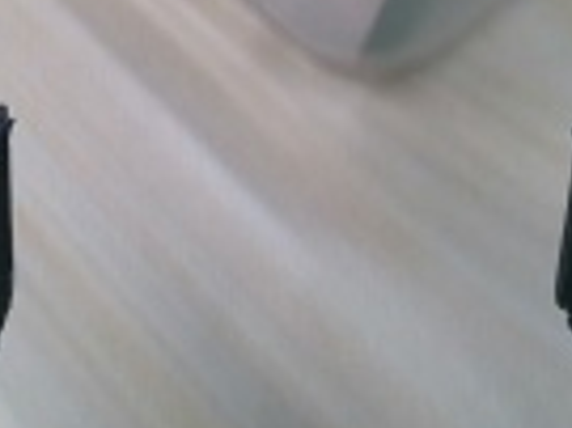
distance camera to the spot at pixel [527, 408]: 16.6 centimeters
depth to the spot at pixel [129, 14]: 20.2 centimeters
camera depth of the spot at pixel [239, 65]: 19.6 centimeters
